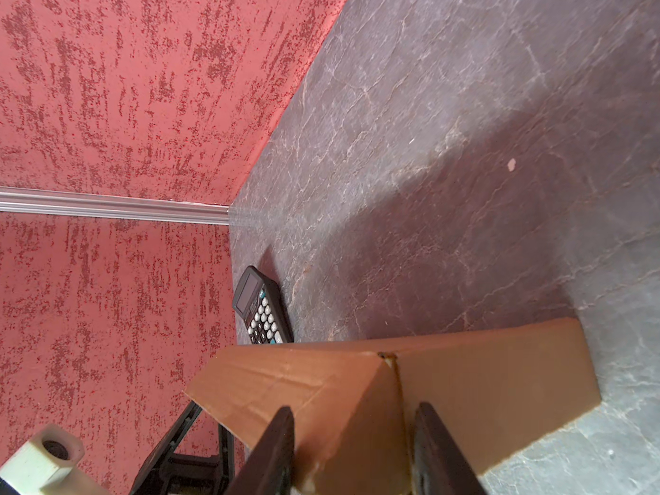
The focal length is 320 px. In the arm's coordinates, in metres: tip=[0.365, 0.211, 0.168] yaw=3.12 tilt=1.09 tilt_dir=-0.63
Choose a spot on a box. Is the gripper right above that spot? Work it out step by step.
Box: at (506, 383)
Where the gripper would land: (352, 421)
Gap right in the picture: about 0.004 m
Gap up in the picture: about -0.002 m
Picture right, in the arm's axes = (cos(yaw), sin(yaw)) = (cos(3.12), sin(3.12)) = (-1.000, 0.022)
Picture up, in the arm's axes = (-sin(yaw), cos(yaw)) = (-0.022, -1.000)
Move = gap right * picture right + gap up * picture up = 0.004 * (-1.000, 0.022) + (-0.002) * (-0.022, -1.000) = (-0.004, 0.002) m
New position = tip + move = (0.365, 0.211) + (-0.004, 0.002) = (0.361, 0.213) m
Length of the move = sqrt((-0.004)^2 + 0.002^2) = 0.004 m
Lined up (within 0.02 m)? 0.004 < 0.02, so yes
